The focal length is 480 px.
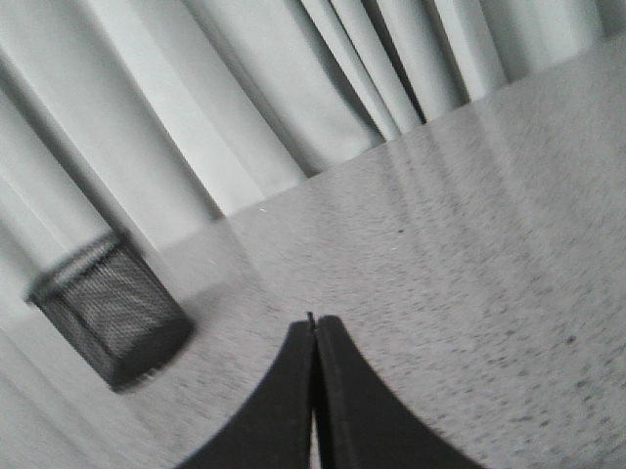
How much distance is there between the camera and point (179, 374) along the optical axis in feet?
1.142

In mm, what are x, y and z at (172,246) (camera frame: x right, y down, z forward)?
(-198, 31, 662)

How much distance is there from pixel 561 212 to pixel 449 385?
0.453 ft

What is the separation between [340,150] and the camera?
2.112ft

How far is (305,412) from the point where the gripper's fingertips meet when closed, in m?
0.043

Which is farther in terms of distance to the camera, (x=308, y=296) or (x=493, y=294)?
(x=308, y=296)

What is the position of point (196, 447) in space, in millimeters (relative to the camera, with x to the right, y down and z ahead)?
(-67, 124, 268)

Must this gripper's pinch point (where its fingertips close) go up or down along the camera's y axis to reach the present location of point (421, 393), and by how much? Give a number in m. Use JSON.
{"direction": "down", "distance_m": 0.046}

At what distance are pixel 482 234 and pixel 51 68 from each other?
553mm

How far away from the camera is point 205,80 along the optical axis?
0.584 metres

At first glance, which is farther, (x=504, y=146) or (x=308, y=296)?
(x=504, y=146)

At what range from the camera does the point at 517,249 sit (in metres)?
0.278

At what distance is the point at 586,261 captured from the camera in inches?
9.56

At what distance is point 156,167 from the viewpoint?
0.655 metres

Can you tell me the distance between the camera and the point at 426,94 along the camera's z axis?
59.2cm

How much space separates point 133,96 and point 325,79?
25.2 centimetres

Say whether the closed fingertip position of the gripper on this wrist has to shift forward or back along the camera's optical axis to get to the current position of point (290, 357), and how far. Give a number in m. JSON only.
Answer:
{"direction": "back", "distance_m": 0.025}

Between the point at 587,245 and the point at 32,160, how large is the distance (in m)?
0.663

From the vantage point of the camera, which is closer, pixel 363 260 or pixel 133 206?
pixel 363 260

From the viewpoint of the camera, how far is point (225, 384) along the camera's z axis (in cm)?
30.7

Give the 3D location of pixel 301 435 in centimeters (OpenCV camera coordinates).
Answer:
(-0.2, 3.0, 6.8)

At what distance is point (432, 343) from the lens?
0.245 m

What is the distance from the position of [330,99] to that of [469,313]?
1.381ft

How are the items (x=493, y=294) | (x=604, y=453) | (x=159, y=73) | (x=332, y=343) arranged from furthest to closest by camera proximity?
1. (x=159, y=73)
2. (x=493, y=294)
3. (x=604, y=453)
4. (x=332, y=343)

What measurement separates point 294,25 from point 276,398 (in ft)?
1.859

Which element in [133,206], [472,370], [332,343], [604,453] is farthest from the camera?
[133,206]

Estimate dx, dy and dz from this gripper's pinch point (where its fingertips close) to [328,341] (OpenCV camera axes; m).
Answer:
(0.002, -0.008, -0.019)
